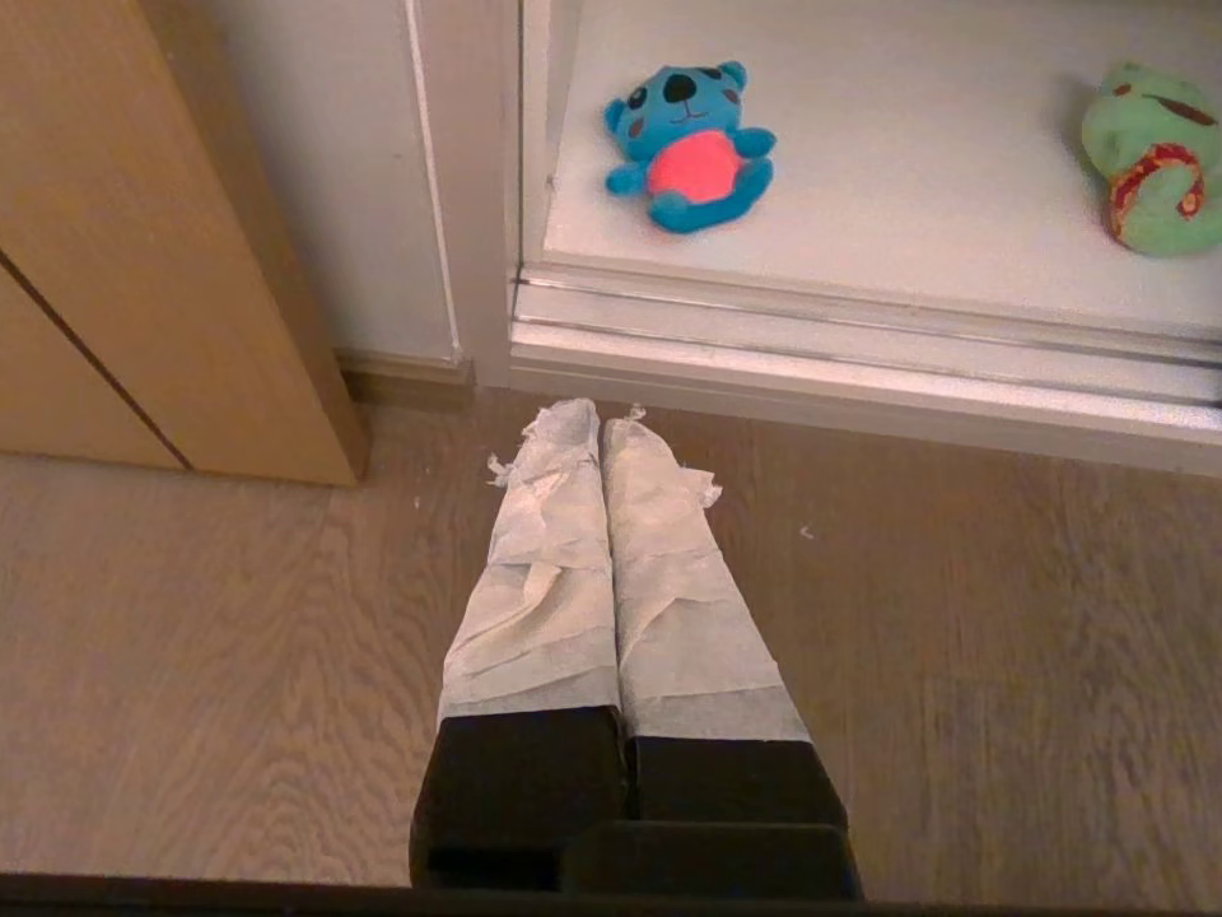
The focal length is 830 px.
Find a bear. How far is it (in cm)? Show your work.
Location: (690, 147)
Edge pixels: (683, 67), (696, 229)
Size in the image = √((696 - 683)² + (229 - 67)²) = 163 px
Real size ≈ 15.4 cm
Depth = focal length · real size / size in the image = 830 · 15.4 / 163 = 78.4 cm
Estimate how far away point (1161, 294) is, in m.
0.763
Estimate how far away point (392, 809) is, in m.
0.661
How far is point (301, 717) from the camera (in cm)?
69.0
